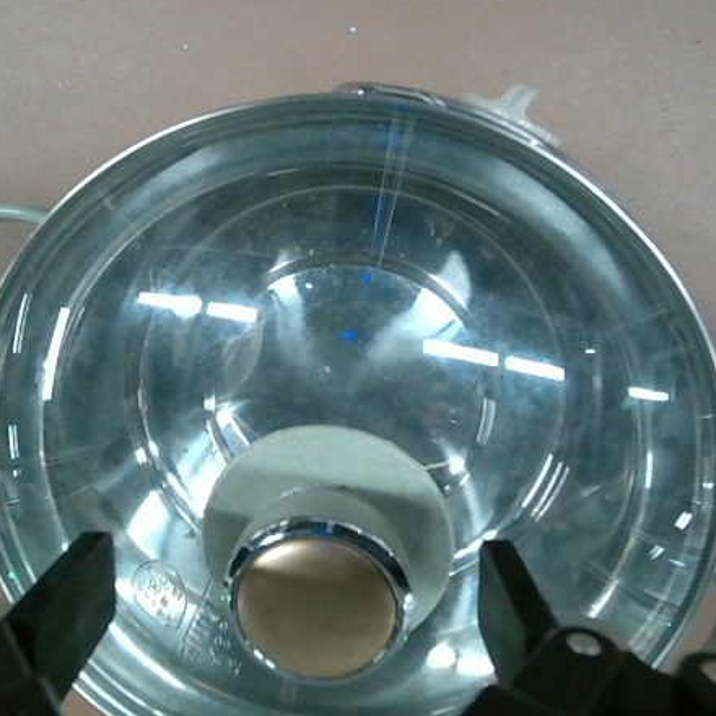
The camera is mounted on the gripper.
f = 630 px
1. how much left or right till im lined up with the lid at column 500, row 261
Tell me briefly.
Approximately 6.1 centimeters right.
2. Give the vertical distance between the gripper's pointing direction and the lid at column 500, row 261 in the hand-mounted camera view. Answer in a sentence.
Jog 8.2 centimeters up.
3. Could you estimate how far the lid at column 500, row 261 is from the camera? Answer in a sentence.
That's 19.6 centimeters.
